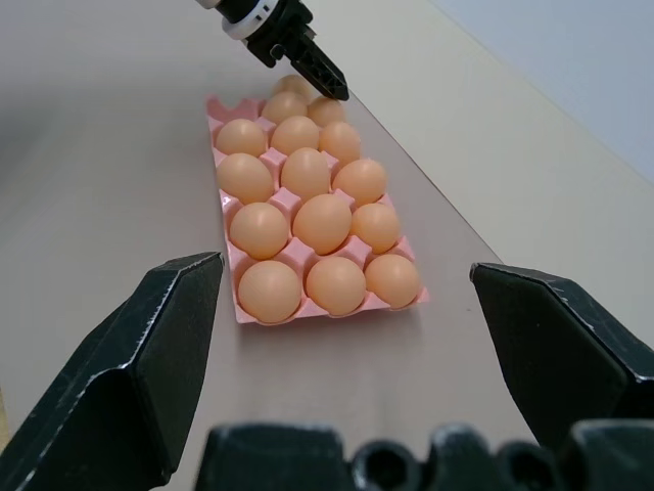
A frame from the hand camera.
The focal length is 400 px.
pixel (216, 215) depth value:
0.31 m.
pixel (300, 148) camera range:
0.33 m.
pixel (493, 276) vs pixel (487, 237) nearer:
Pixel (493, 276).
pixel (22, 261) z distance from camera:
0.25 m.
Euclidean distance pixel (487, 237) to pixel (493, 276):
0.31 m.
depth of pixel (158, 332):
0.06 m.
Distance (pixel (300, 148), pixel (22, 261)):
0.21 m.
